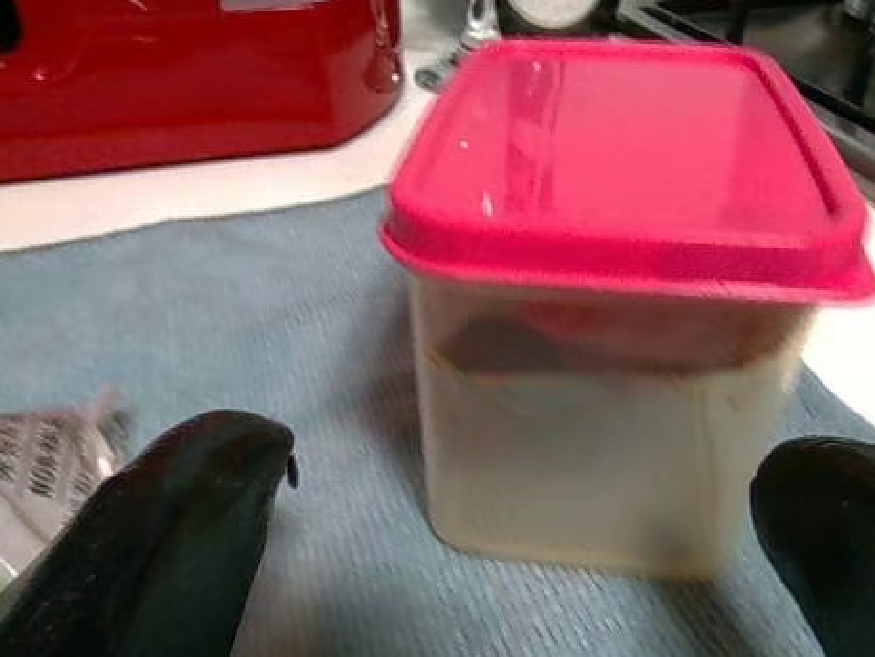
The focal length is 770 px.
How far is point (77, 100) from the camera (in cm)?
27.2
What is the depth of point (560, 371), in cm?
10.6
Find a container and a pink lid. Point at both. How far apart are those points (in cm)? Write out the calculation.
Container: pixel (623, 224), depth ≈ 9.3 cm
Pink lid: pixel (614, 167), depth ≈ 11.2 cm
Difference across the image ≈ 1.3 cm
Depth difference = 11.2 - 9.3 = 1.9 cm
Distance = sqrt(difference across the image^2 + depth difference^2) = sqrt(1.3^2 + 1.9^2) = 2.3 cm
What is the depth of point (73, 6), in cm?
25.7
